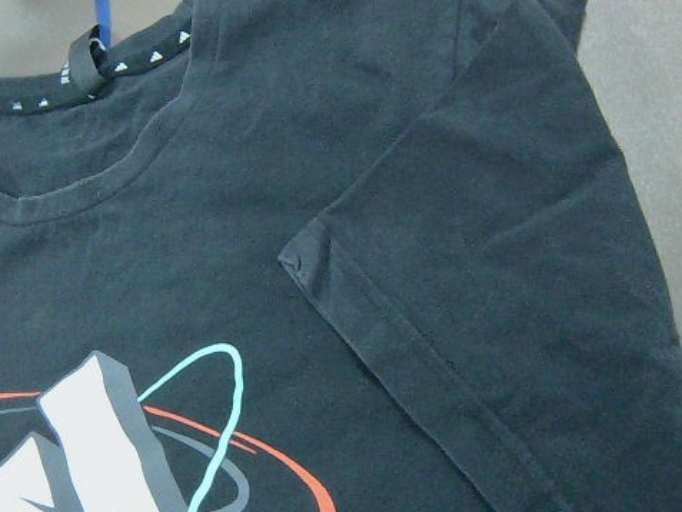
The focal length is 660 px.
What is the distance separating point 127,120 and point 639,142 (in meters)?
0.25

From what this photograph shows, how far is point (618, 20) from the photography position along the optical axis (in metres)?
0.28

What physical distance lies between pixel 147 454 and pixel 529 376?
169mm

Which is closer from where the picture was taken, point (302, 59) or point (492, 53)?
point (492, 53)

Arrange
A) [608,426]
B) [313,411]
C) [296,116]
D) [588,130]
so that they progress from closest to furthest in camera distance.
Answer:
[608,426] → [588,130] → [313,411] → [296,116]

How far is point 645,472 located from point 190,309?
19.7 cm

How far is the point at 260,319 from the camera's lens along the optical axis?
29.3cm

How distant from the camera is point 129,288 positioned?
0.32 metres

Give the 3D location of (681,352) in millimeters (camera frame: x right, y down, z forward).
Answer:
(113, 32, 219)

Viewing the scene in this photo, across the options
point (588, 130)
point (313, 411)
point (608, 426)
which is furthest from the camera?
point (313, 411)

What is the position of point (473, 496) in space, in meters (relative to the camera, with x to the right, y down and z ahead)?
(0.049, 0.088, 0.241)

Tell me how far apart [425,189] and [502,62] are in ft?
0.20

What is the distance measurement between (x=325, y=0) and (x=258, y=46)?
40 mm

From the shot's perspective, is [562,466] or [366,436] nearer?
[562,466]

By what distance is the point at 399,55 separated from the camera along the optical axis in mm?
305

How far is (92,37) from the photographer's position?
375 millimetres

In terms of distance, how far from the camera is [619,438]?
0.22 meters

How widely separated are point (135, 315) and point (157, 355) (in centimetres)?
2.5

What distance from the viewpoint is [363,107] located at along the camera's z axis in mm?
305

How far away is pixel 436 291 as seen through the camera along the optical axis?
26.4 cm

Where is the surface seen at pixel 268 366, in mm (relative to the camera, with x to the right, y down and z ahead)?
(-32, 48, 285)

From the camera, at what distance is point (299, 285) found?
0.29m
